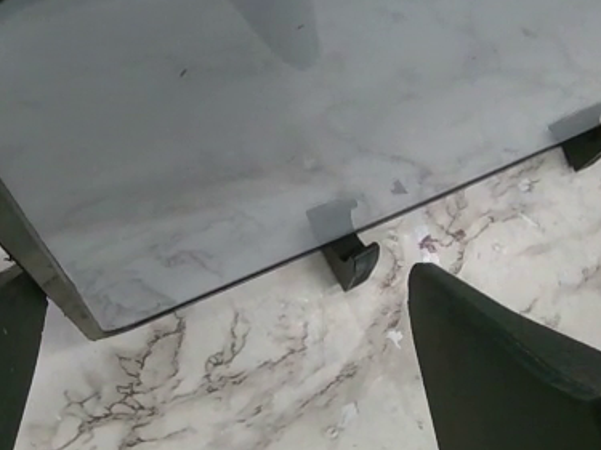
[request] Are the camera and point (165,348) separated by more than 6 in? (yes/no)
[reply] Yes.
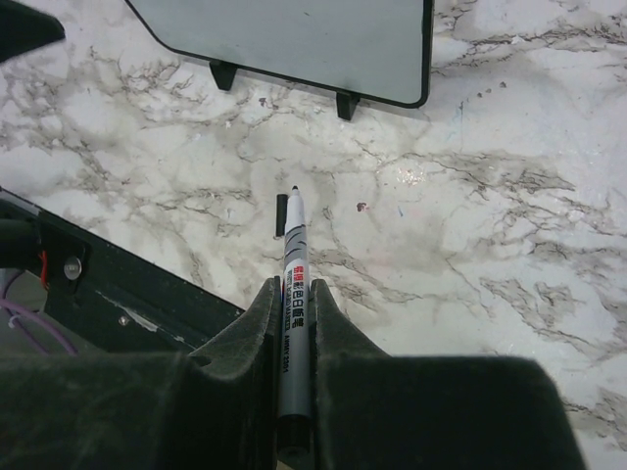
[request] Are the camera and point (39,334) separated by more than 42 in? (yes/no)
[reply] No.
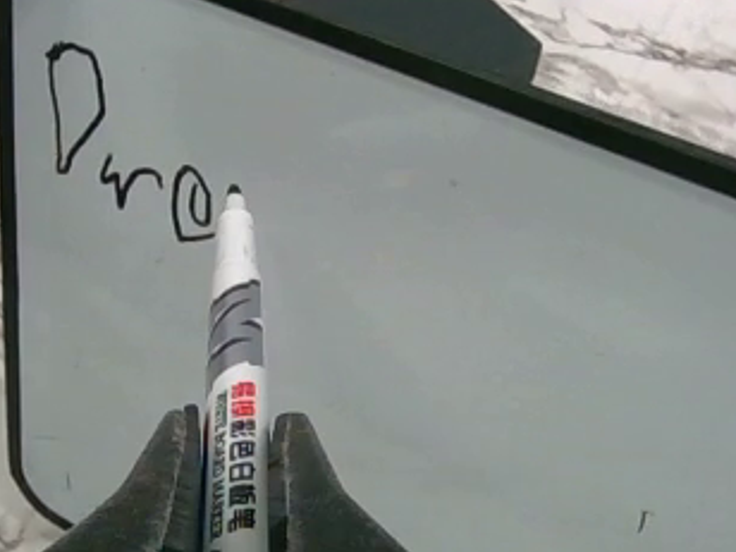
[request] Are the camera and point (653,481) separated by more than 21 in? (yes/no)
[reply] No.
